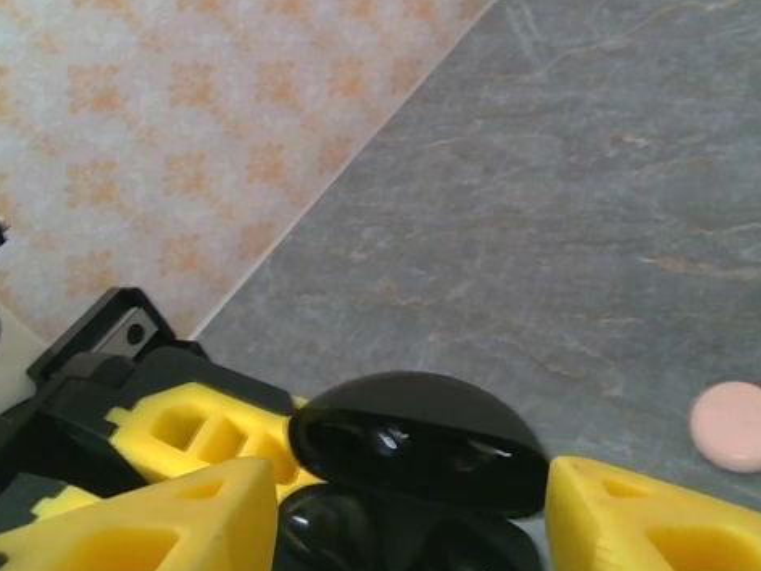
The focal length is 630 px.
Operator: Swiping the pink disc at (742, 429) toward the gripper: left or right, from the camera's view?
Robot: left
Operator: After releasing the rounded black lid at (429, 437), which way in the camera image should the wrist move to get to the pink disc at (742, 429), left or right?
Robot: right
Operator: Counting pixel rows from the top of the image, which of the black earbud at (329, 531) or the rounded black lid at (429, 437) has the lower row index?
Robot: the rounded black lid
